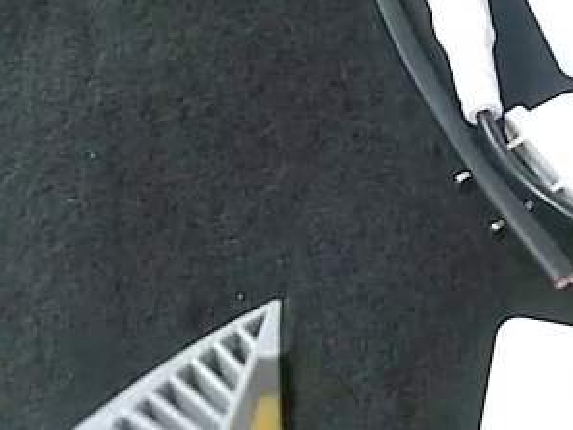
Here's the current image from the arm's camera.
Question: I need the depth offset of the surface at (334, 118) relative to the surface at (506, 211), please. In cm, please. Digits only.
Answer: 3.0

Question: Under 27 cm from the camera, the white socket block near (546, 425)?
Answer: Yes

Question: How far is the surface at (39, 58) from where the picture was taken? In cm, please. Digits only.
Answer: 20.7

Question: How much distance separates the camera from the surface at (230, 49)? In cm, please. Digits only.
Answer: 19.4

Question: how far between the surface at (305, 371) and the white socket block near (546, 425)
In cm, please. Digits only.
Answer: 4.8

Question: How far into the scene is the surface at (305, 371), counting from the camera? In cm, please. Digits only.
Answer: 16.7

Question: the depth at the surface at (45, 87)? In cm, please. Digits only.
Answer: 20.4

